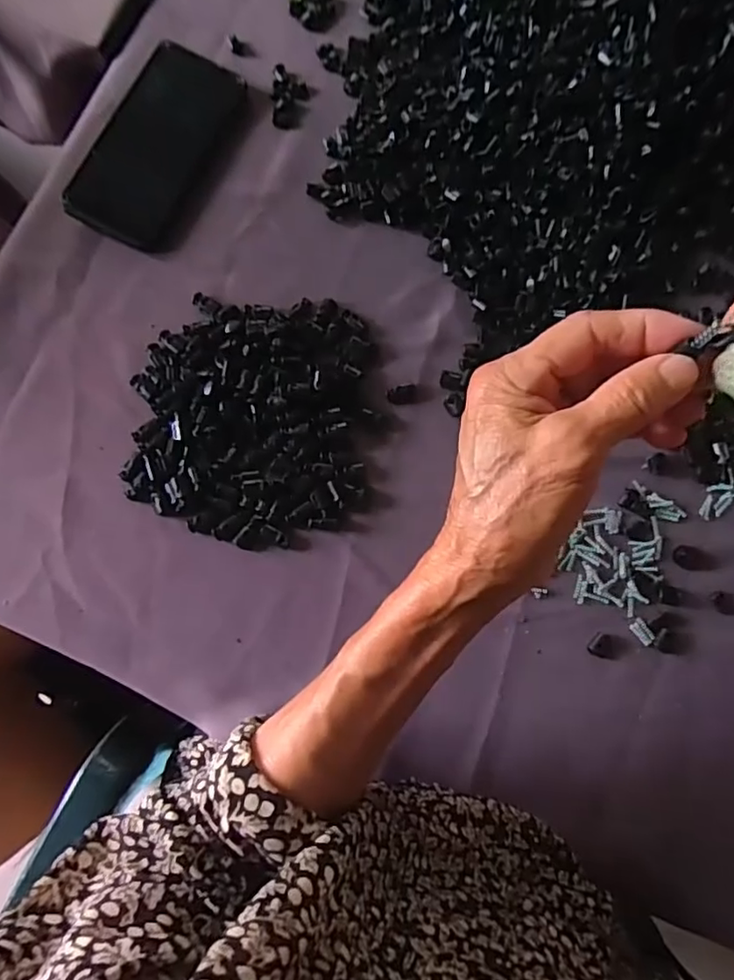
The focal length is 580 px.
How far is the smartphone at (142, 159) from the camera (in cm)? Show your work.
Edge pixels: (209, 59), (104, 235)
True size parallel to the image plane ≈ 15.5 cm
Size in pixels = √((209 − 104)² + (235 − 59)²) = 205 px
Depth = focal length × true size / size in pixels = 580 × 15.5 / 205 = 43.9 cm
